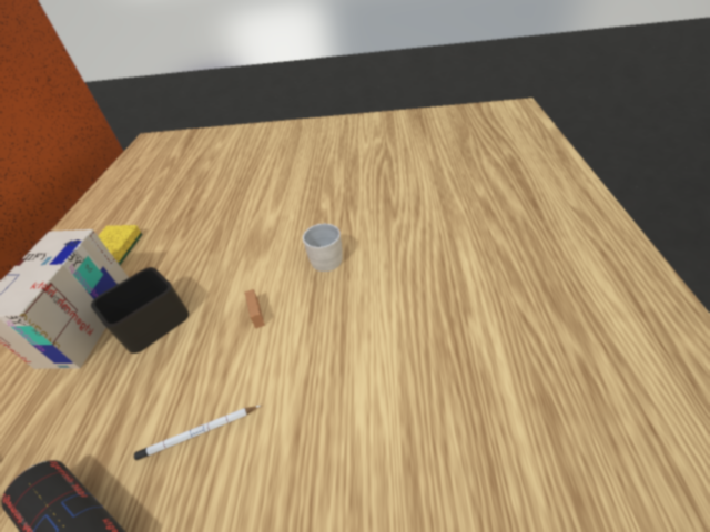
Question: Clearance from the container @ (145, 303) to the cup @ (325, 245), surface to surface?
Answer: 19.2 centimetres.

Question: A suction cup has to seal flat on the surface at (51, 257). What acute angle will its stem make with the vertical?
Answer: 0 degrees.

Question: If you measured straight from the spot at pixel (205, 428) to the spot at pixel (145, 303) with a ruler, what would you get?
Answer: 24.3 centimetres.

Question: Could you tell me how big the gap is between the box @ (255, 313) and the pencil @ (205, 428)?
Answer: 11.7 centimetres.

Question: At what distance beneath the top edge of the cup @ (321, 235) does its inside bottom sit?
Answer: 5.2 centimetres.

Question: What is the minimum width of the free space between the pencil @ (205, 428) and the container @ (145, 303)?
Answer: 14.5 centimetres.

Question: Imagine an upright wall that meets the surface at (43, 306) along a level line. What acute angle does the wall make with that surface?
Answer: 0 degrees.

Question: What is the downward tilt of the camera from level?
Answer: 44 degrees.

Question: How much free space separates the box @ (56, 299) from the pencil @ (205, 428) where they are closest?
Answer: 17.2 centimetres.

